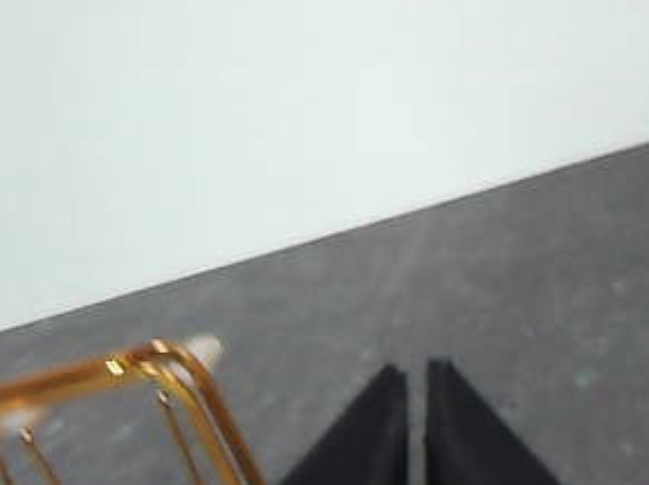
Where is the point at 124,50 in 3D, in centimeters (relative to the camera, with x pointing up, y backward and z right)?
(15.8, -83.9, -16.4)

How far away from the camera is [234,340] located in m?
0.762

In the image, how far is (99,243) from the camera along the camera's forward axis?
94.1 centimetres

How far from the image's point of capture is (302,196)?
859 millimetres

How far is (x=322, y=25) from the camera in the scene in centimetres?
77.9

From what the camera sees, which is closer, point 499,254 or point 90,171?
point 499,254

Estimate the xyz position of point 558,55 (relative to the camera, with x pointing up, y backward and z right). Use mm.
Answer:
(140, -737, 174)

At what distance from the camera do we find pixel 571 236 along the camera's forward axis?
66.9 cm

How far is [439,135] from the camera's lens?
31.35 inches

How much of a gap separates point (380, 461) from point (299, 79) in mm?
726

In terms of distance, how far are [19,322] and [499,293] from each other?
0.545 meters

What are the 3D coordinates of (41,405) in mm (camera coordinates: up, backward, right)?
(-55, -363, -96)

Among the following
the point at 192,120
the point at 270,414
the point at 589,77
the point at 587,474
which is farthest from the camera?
the point at 192,120

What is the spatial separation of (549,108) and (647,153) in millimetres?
82

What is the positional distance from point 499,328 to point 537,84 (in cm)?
23.0

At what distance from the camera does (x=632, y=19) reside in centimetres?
70.8

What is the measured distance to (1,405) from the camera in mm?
371

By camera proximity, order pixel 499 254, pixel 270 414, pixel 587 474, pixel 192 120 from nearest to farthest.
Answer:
pixel 587 474
pixel 270 414
pixel 499 254
pixel 192 120

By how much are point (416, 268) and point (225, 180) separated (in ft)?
0.714

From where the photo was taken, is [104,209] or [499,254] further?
[104,209]

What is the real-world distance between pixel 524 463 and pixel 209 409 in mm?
268

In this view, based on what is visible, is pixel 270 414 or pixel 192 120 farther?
pixel 192 120

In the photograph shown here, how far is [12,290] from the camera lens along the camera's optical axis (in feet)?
3.265
